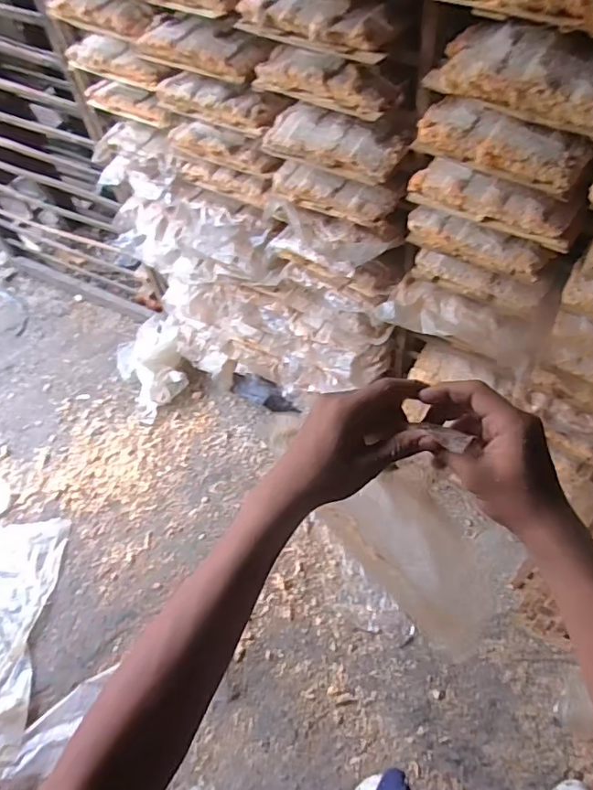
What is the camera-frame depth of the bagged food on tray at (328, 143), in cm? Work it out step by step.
Opposite edges: (274, 120), (404, 159)
Physical span across the line of sight ≈ 22.0 cm
Span in the image = √((404 − 274)² + (159 − 120)²) = 136 px
Focal length ≈ 530 px
Depth = focal length × physical span ÷ span in the image = 530 × 22.0 ÷ 136 = 85.7 cm
